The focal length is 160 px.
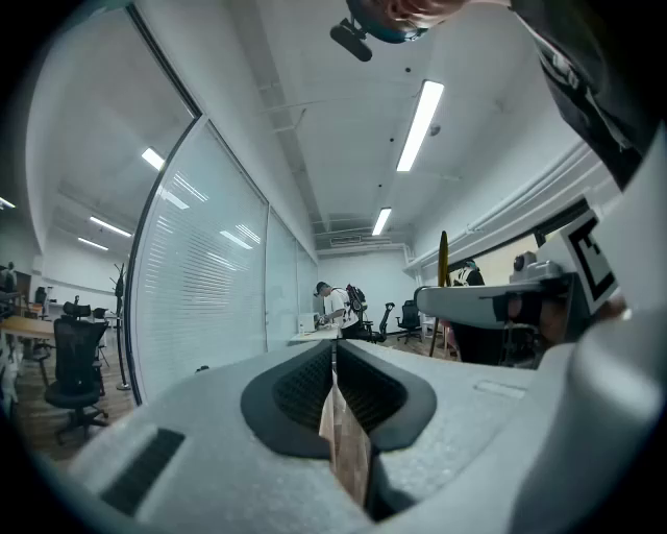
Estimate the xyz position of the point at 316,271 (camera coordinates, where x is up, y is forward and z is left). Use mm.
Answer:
(-185, 4143, 484)

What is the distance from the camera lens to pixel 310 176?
241.7cm

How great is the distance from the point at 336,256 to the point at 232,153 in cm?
389.8

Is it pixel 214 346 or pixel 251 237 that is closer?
pixel 214 346

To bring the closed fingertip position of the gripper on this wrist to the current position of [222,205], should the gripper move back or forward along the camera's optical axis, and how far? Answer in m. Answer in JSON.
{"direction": "forward", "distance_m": 0.779}

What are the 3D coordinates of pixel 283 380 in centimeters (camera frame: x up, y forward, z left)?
(-5.5, 6.3, 2.4)

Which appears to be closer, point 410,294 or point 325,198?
point 325,198

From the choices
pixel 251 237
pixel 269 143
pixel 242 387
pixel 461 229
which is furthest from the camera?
pixel 461 229

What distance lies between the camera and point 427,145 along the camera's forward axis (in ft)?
5.755

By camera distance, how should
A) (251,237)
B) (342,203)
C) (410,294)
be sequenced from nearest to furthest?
(251,237) → (342,203) → (410,294)

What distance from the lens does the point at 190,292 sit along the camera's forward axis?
0.611 meters

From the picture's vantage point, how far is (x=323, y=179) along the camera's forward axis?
2.551m

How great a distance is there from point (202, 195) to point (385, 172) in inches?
106.24

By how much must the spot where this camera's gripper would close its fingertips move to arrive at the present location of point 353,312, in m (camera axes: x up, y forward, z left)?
(-0.669, 2.198, -0.284)

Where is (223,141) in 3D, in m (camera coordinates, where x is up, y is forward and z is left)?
(0.848, 0.775, 0.760)

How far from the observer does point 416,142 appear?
4.365 ft

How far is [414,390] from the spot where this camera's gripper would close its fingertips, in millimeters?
62

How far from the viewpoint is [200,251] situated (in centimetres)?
70.4

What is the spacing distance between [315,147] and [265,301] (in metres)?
2.113

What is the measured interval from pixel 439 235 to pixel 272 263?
3.365 meters

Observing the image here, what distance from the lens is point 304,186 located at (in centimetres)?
275.7

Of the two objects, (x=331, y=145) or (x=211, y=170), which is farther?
(x=331, y=145)

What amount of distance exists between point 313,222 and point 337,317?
249.4 centimetres

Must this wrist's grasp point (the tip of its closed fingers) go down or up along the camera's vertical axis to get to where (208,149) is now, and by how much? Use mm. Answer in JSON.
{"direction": "up", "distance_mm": 773}

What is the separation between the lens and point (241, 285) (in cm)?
107.0

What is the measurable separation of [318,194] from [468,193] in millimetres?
2714

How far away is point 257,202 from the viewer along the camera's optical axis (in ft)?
4.569
